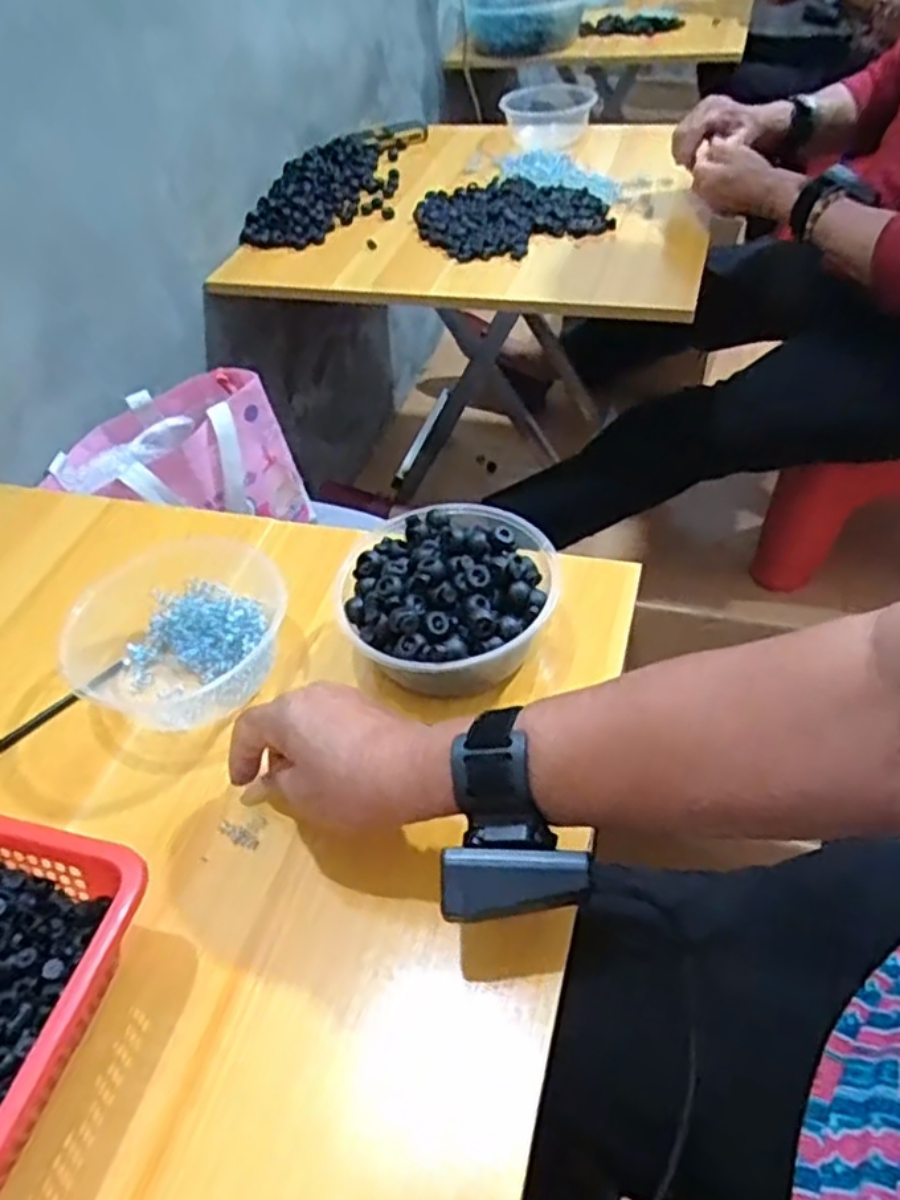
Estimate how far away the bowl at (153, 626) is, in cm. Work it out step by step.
Opposite edges: (62, 632), (278, 632)
Physical span: about 14.9 cm
Apparent span = 278 - 62 = 216 px
Focal length: about 800 px
Depth = focal length * physical span / apparent span = 800 * 14.9 / 216 = 55.2 cm
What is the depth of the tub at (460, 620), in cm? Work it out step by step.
Opposite edges: (334, 593), (559, 593)
Physical span: about 14.8 cm
Apparent span = 559 - 334 = 225 px
Depth = focal length * physical span / apparent span = 800 * 14.8 / 225 = 52.6 cm
